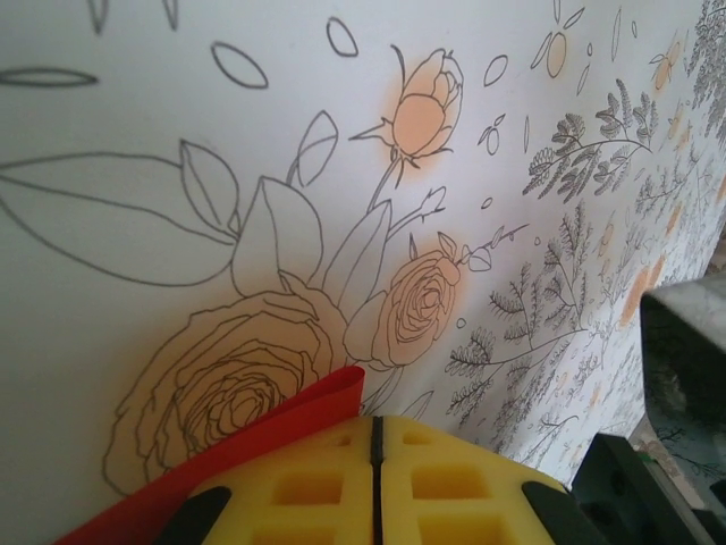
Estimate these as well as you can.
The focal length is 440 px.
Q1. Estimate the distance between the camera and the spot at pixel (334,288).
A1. About 7.3 centimetres.

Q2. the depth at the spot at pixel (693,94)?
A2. Close to 20.1 centimetres.

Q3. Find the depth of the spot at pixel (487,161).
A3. Approximately 9.3 centimetres.

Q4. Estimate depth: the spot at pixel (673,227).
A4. Looks like 27.5 centimetres.

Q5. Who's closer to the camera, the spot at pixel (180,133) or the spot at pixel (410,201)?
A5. The spot at pixel (180,133) is closer.

